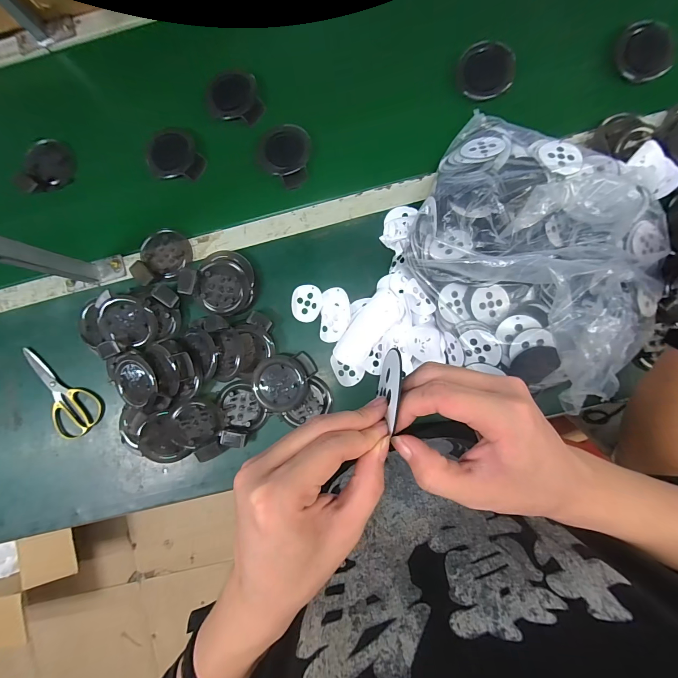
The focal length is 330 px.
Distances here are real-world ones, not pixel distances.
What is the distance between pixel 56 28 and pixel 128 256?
44.0cm

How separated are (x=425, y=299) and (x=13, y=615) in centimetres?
200.2

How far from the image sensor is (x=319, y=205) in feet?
1.83

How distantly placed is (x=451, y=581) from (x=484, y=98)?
691 millimetres

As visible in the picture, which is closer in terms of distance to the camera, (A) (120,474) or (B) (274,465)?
(B) (274,465)

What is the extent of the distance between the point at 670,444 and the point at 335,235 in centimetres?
54.7

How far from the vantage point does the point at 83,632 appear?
135.2 cm

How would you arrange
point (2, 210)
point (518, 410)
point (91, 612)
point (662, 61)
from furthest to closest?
1. point (91, 612)
2. point (2, 210)
3. point (662, 61)
4. point (518, 410)

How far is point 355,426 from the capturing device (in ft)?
0.62

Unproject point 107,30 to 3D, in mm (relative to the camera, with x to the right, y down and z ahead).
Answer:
(-416, -553, 587)

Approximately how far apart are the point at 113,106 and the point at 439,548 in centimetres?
94.6

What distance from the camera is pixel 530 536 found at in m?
0.21

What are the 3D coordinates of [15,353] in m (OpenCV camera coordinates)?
(-0.580, 0.026, 0.585)

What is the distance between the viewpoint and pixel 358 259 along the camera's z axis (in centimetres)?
54.8

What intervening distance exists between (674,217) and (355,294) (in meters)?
0.50

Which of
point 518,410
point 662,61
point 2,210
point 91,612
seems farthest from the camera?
point 91,612

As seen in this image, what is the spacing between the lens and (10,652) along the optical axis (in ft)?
4.35

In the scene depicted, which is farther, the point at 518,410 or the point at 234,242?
the point at 234,242

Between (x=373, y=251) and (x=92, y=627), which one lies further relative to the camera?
(x=92, y=627)

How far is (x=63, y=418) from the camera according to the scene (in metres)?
0.57

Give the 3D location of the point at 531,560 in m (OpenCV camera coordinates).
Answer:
(0.115, 0.133, 0.196)

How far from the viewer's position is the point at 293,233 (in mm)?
558

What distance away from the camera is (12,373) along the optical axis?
0.59 m
